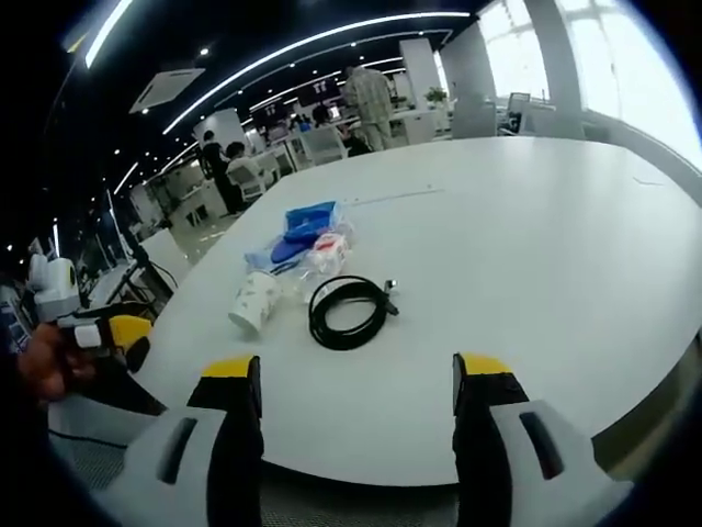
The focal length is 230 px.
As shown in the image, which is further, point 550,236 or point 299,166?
point 299,166

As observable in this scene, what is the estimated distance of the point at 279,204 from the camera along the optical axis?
0.793 metres

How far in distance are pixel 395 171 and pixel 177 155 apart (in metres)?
6.161

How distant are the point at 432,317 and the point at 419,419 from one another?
125mm

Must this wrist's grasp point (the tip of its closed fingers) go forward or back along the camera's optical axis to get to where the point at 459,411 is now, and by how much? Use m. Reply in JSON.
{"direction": "back", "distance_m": 0.055}

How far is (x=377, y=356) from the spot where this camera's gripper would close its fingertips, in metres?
0.131

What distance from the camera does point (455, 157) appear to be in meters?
0.725

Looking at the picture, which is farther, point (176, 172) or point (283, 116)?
point (176, 172)

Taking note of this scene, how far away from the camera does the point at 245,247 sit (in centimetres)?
58.7

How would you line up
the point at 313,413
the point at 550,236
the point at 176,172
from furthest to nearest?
the point at 176,172 > the point at 550,236 > the point at 313,413

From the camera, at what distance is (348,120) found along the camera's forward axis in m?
2.422

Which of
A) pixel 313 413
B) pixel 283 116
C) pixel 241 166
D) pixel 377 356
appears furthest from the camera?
pixel 283 116

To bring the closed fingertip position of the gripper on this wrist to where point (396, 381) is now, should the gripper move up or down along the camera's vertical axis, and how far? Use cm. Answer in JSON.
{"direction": "down", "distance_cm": 7.1}

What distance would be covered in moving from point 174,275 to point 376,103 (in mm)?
2682

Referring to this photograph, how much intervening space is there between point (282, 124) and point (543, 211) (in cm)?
369.0

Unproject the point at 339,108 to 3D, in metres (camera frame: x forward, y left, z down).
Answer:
(2.590, 0.209, -2.010)

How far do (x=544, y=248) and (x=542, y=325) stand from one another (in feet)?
0.509

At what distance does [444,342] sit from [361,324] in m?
0.103

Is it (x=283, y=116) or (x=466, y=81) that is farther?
(x=466, y=81)

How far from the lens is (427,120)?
99.46 inches

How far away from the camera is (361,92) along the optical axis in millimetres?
2111

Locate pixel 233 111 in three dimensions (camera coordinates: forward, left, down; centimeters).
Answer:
(439.2, 310.6, -378.0)

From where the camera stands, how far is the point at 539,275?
252 millimetres

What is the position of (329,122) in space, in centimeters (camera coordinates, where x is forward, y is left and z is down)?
(239.9, 30.5, -163.7)

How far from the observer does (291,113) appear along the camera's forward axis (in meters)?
2.904

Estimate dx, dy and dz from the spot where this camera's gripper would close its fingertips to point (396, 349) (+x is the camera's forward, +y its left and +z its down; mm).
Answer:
(118, -35, 46)

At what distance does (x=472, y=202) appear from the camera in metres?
0.448
